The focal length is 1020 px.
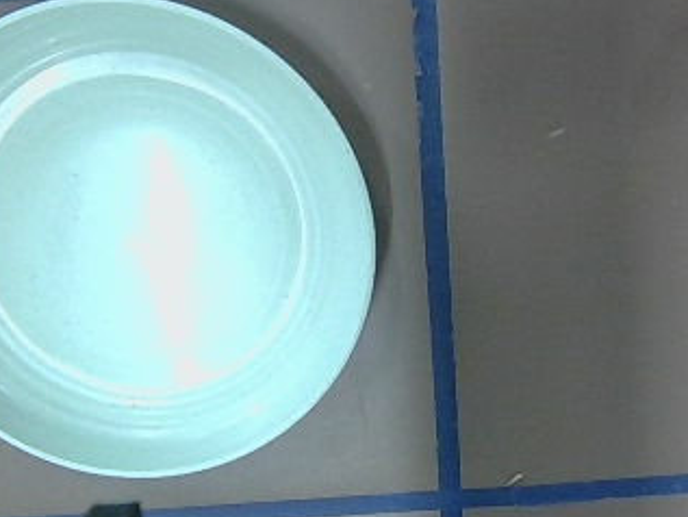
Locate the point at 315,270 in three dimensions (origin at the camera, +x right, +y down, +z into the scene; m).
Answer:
(-0.012, 0.005, 0.418)

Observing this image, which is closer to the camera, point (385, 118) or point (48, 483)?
point (385, 118)

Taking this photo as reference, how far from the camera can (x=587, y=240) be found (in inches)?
16.64

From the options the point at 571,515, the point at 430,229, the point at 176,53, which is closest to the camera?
the point at 176,53

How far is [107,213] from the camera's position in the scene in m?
0.421

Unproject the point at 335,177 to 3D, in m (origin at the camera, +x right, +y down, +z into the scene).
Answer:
(-0.003, -0.032, 0.402)

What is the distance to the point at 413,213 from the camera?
1.385 ft

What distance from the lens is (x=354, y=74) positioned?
40.8 centimetres

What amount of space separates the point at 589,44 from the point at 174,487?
0.863 feet

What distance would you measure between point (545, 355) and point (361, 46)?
15.3 cm

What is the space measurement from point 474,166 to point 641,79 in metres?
0.075

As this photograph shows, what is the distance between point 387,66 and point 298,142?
0.047m

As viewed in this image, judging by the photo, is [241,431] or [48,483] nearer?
[241,431]

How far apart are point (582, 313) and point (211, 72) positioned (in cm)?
18.4

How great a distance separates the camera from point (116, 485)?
46.1cm

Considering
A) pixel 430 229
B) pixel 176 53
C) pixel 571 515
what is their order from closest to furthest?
pixel 176 53
pixel 430 229
pixel 571 515

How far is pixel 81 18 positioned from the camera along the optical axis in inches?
15.29

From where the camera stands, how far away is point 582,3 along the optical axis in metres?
0.397

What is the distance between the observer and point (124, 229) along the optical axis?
42.2 cm

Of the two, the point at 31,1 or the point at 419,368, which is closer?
the point at 31,1

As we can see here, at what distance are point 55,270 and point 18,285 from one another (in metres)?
0.017

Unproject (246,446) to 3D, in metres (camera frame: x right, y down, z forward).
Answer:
(-0.041, 0.078, 0.425)

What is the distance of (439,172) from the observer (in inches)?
16.43
